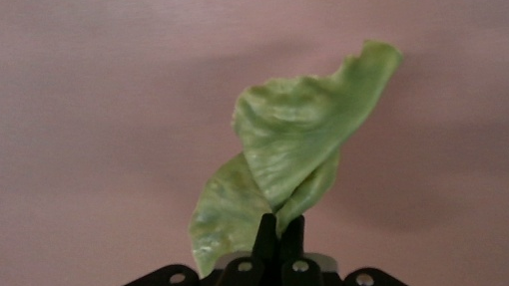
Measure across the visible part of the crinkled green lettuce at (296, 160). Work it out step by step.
Actual span ≈ 4.9 cm
Endpoints: (232, 125), (332, 180)
Span in the image = √((332 - 232)² + (180 - 125)²) = 114 px
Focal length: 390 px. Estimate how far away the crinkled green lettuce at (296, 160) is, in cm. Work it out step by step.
Depth = focal length · actual span / span in the image = 390 · 4.9 / 114 = 16.8 cm
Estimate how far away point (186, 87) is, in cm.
26.2
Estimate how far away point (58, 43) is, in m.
0.261
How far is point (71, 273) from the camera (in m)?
0.306
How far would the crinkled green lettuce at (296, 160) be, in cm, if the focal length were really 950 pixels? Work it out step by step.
Depth = focal length · actual span / span in the image = 950 · 4.9 / 114 = 40.8 cm
